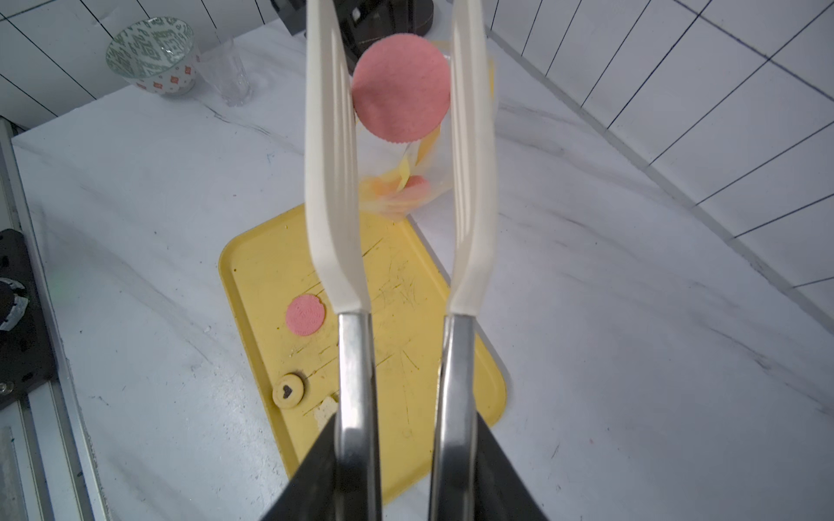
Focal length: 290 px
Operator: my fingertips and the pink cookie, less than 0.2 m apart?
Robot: No.
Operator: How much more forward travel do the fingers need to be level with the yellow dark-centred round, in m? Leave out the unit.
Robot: 0.144
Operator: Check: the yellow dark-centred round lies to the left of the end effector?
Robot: Yes.
